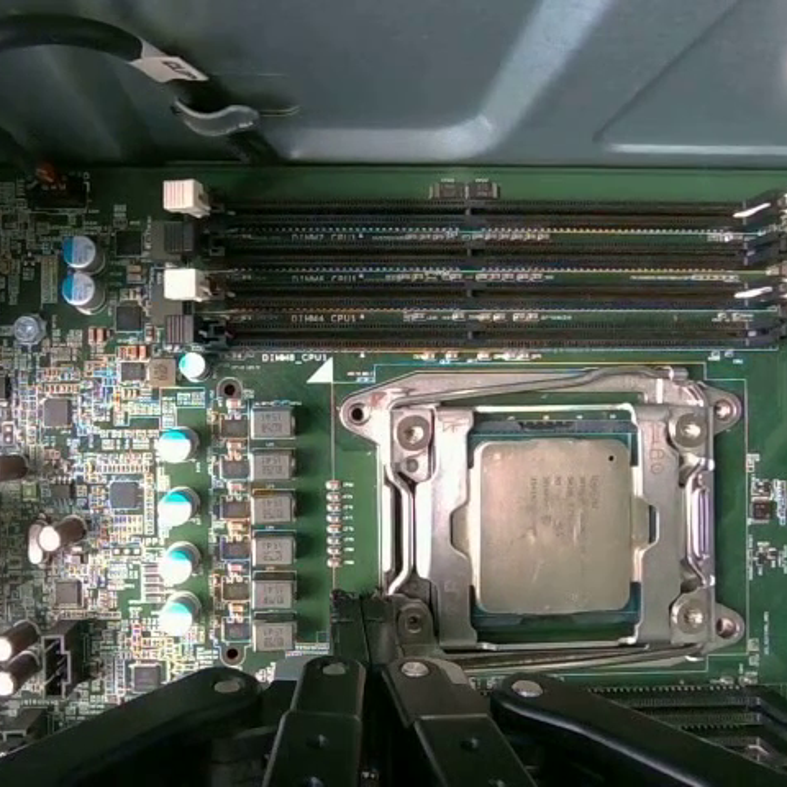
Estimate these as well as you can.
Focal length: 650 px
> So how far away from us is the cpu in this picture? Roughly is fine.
16 cm
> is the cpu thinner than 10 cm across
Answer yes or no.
yes
